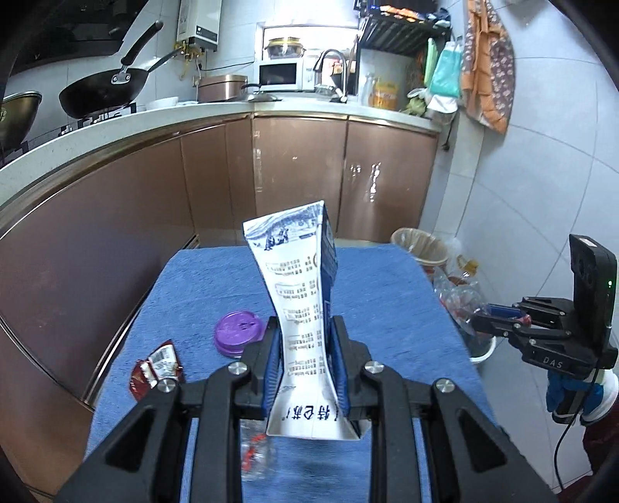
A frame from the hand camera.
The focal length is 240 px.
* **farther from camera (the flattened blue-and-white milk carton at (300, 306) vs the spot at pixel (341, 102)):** the spot at pixel (341, 102)
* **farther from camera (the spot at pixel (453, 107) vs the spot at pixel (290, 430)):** the spot at pixel (453, 107)
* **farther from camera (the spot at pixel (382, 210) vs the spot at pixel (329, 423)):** the spot at pixel (382, 210)
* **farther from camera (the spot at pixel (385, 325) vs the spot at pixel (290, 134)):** the spot at pixel (290, 134)
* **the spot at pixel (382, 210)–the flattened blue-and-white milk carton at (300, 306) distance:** 1.186 m
